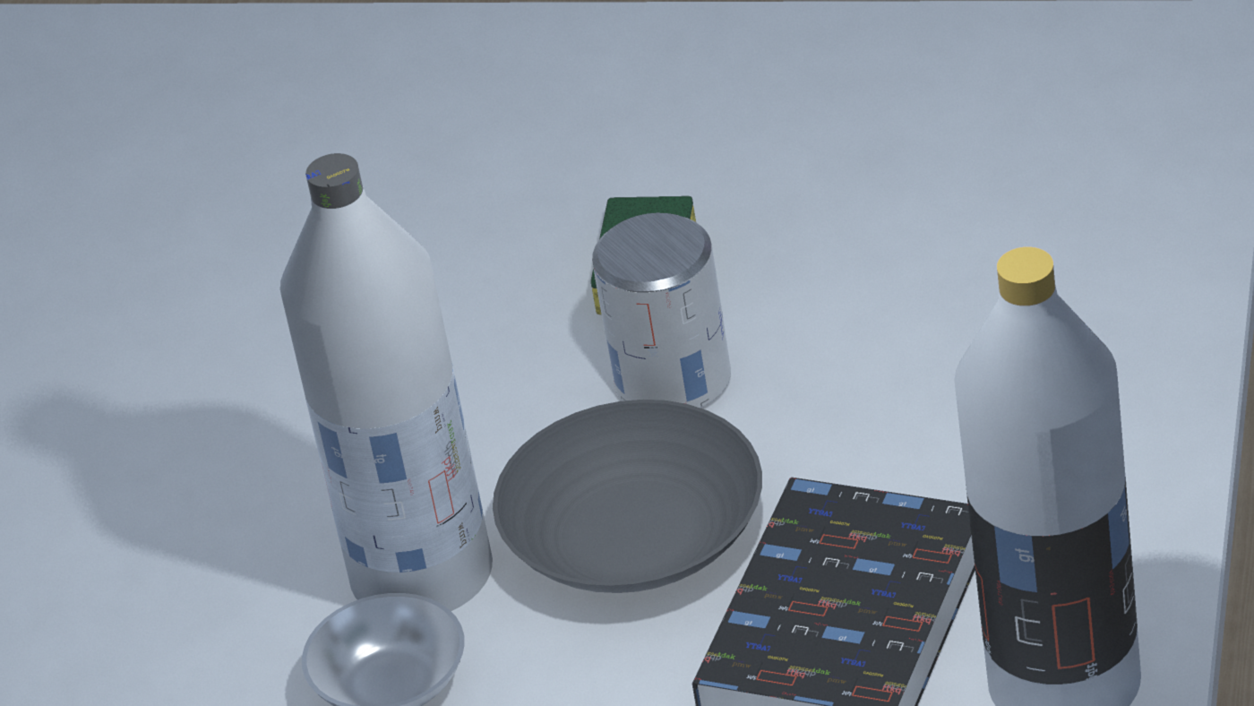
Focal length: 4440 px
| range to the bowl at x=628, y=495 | 2.71 metres |
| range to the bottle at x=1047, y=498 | 2.40 metres |
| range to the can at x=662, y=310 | 2.71 metres |
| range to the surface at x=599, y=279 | 2.72 metres |
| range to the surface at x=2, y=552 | 2.75 metres |
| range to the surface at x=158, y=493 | 2.78 metres |
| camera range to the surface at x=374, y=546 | 2.62 metres |
